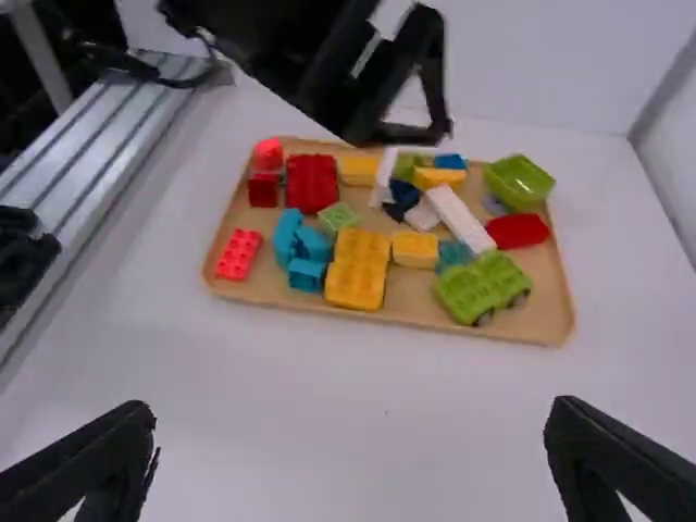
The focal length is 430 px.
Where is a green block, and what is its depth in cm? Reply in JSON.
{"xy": [337, 216], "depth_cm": 47.6}
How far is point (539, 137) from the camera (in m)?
0.650
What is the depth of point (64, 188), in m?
0.457
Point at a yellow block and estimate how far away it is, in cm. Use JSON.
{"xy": [414, 249], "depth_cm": 45.1}
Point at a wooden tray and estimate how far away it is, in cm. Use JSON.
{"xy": [545, 320], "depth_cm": 43.2}
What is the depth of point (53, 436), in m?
0.332
